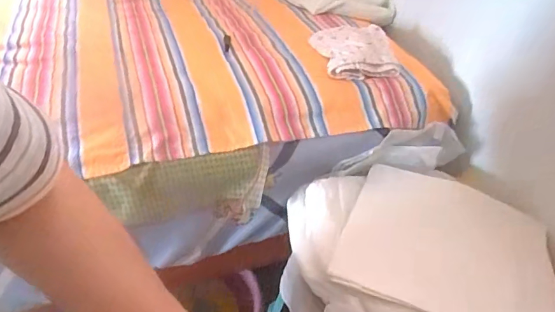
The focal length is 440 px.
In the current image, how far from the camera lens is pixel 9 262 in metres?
0.278

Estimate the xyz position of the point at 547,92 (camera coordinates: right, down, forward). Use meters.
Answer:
(0.671, -0.157, 1.082)

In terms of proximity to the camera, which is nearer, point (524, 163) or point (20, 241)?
point (20, 241)

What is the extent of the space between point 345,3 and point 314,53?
21.3cm

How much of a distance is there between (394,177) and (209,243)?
1.023 feet

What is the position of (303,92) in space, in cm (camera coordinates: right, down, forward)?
(4.1, -9.9, 68.3)

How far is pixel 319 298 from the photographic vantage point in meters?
0.577

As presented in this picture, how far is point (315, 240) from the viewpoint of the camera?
1.924ft

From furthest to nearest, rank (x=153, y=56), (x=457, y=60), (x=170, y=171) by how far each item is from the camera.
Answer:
(x=457, y=60) → (x=153, y=56) → (x=170, y=171)

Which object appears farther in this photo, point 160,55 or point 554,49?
point 554,49

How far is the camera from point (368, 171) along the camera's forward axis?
0.705 m

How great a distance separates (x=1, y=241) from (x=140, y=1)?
76.8 cm

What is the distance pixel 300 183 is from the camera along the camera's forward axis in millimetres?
695

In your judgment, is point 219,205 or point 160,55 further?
point 160,55

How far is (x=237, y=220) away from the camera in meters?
0.692

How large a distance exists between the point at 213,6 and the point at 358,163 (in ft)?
1.621

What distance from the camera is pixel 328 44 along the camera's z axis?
752mm

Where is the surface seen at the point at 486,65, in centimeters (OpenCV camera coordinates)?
(52.0, -22.4, 108.4)

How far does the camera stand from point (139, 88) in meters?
0.671

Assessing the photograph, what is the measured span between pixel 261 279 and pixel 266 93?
1.206 ft

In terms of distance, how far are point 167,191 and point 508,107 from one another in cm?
94.5

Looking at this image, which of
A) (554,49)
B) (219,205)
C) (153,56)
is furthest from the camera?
(554,49)

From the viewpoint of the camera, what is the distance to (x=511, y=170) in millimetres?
1189
